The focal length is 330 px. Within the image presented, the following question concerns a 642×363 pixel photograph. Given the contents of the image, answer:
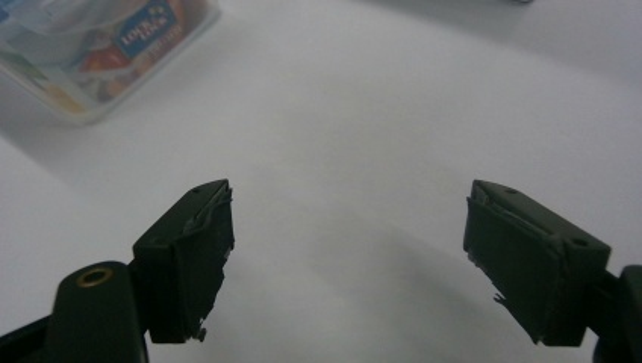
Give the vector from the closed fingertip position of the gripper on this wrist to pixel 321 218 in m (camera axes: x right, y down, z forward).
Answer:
(-0.008, 0.009, 0.026)

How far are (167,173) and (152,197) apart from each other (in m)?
0.013

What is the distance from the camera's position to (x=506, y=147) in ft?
0.479

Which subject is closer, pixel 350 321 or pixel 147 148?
pixel 350 321

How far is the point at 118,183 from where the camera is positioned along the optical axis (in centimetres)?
15.4

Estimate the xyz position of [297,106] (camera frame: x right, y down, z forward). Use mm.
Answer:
(-11, -37, 165)

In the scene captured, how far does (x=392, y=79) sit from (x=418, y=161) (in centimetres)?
4.9

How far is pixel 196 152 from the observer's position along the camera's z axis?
15.8 centimetres

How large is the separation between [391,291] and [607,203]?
95 mm

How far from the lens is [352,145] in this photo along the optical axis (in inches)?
6.00

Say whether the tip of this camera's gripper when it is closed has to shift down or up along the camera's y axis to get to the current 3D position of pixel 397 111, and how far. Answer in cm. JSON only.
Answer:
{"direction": "up", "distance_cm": 4.0}

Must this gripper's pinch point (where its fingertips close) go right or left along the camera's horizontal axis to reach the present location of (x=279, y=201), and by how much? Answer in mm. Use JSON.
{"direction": "left", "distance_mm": 27}

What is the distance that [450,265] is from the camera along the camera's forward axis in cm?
12.5

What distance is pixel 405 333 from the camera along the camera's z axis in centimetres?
11.6

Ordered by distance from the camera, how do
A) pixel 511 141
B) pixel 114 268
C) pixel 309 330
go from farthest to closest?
1. pixel 511 141
2. pixel 309 330
3. pixel 114 268

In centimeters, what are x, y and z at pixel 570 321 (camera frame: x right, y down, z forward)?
(5.0, 2.8, 6.5)

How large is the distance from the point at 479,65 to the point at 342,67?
70mm

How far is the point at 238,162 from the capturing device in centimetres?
15.4

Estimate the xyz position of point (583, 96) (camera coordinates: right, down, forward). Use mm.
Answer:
(125, -40, 155)

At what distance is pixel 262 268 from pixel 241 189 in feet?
0.121

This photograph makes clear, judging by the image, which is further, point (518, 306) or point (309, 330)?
point (309, 330)

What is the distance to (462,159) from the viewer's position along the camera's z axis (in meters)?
0.145

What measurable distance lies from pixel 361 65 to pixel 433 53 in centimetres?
3.9

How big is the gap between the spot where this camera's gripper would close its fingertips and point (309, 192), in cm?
3.4

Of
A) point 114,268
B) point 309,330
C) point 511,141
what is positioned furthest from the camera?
point 511,141

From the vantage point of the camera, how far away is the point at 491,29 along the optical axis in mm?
179

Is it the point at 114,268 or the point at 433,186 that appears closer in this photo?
the point at 114,268
